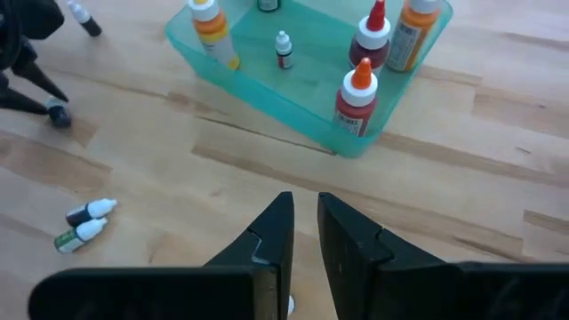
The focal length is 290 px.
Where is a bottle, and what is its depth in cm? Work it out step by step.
Position in the image: (415, 25)
Opposite edges: (396, 27), (424, 38)
Apparent span = √((424 − 396)² + (38 − 27)²) = 30 px
Actual span ≈ 3.0 cm
Depth = focal length × actual span ÷ apparent span = 290 × 3.0 ÷ 30 = 29.0 cm
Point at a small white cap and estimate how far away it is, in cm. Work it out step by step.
Position in the image: (372, 39)
Opposite edges: (358, 29), (388, 36)
Apparent span = √((388 − 358)² + (36 − 29)²) = 31 px
Actual span ≈ 2.6 cm
Depth = focal length × actual span ÷ apparent span = 290 × 2.6 ÷ 31 = 24.3 cm
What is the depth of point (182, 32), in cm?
32.3
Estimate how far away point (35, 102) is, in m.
0.339
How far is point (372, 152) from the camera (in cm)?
30.7
